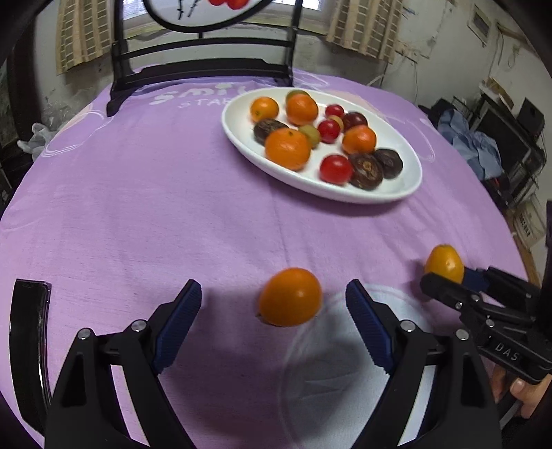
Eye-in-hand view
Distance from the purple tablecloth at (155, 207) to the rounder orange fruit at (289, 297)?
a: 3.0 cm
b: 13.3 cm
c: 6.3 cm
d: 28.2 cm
b

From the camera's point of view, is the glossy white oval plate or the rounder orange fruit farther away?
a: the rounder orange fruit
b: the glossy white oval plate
b

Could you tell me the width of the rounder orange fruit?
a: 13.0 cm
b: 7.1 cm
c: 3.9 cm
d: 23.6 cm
c

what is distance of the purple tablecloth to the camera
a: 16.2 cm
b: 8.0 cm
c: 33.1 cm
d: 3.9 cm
a

